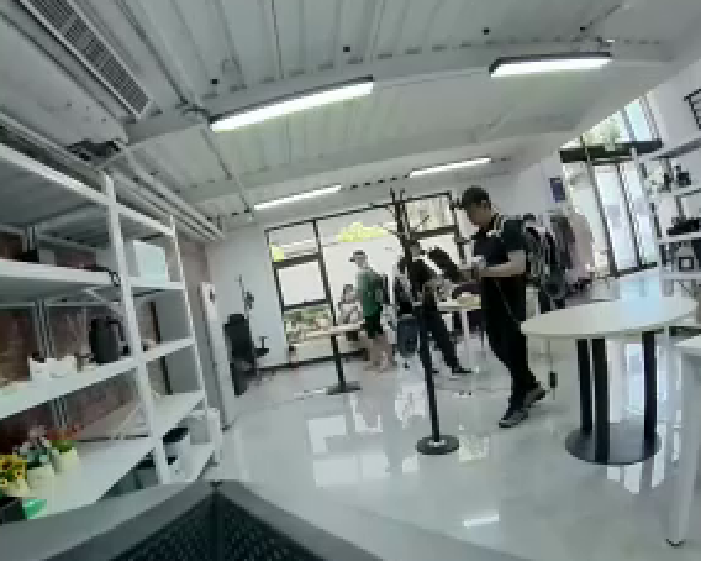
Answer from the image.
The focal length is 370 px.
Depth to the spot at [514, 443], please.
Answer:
229.9 cm
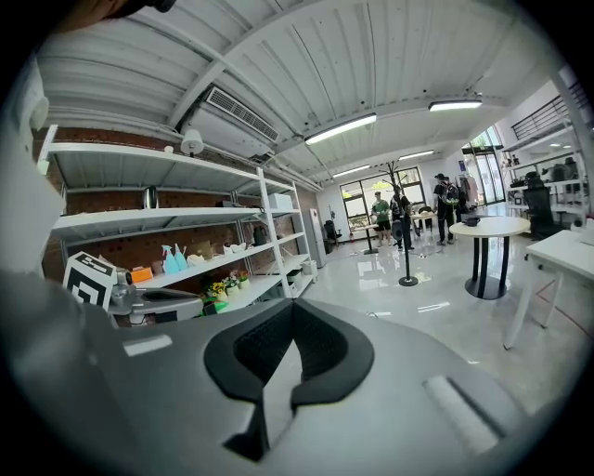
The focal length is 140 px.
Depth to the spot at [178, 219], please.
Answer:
94.1 cm
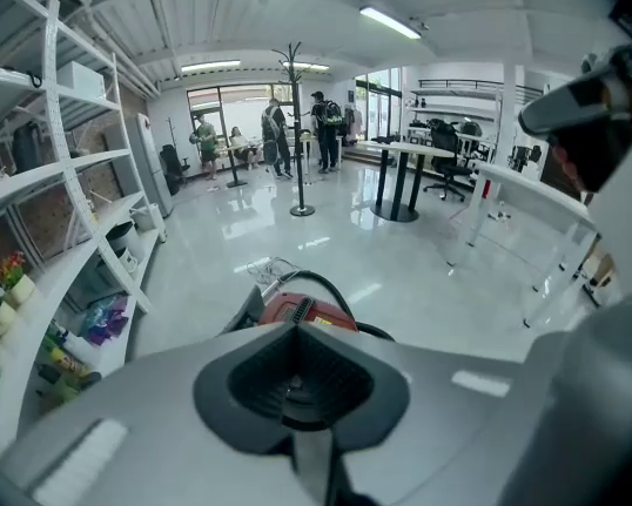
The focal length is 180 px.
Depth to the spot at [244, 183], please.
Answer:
317.5 cm
